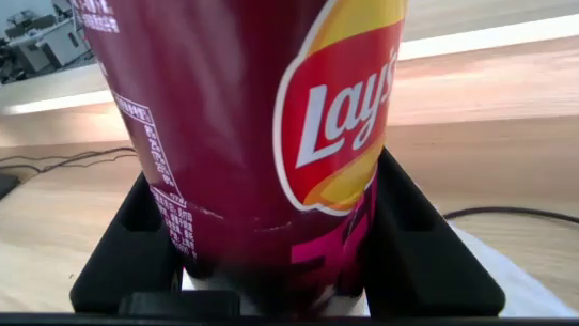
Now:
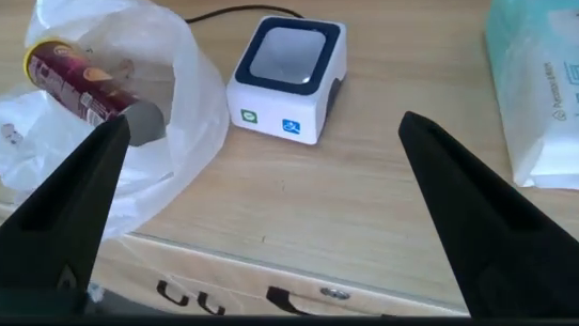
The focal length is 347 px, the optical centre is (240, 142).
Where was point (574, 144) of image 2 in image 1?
out of view
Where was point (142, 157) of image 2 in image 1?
out of view
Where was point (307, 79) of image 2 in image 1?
out of view
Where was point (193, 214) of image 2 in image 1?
out of view
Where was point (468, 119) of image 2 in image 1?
out of view
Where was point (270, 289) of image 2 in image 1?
out of view
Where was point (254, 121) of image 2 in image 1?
out of view
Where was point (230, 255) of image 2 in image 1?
out of view
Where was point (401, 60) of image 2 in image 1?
out of view
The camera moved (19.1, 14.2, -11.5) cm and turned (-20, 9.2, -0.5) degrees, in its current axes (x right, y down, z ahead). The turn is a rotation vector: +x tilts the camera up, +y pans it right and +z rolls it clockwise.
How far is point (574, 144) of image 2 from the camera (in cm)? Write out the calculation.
Match in image 1: out of view, so can't triangulate
Depth ≈ 24.7 cm
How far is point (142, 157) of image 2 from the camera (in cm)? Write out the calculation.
Match in image 1: out of view, so can't triangulate
Depth ≈ 28.6 cm
